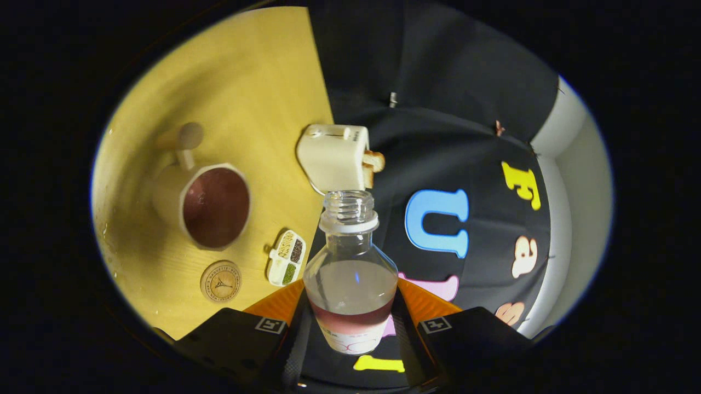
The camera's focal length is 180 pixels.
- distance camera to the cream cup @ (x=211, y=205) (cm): 13
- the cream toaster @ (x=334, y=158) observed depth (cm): 38
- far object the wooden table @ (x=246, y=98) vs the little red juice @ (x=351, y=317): wooden table
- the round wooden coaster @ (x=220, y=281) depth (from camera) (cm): 19
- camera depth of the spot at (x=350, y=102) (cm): 94
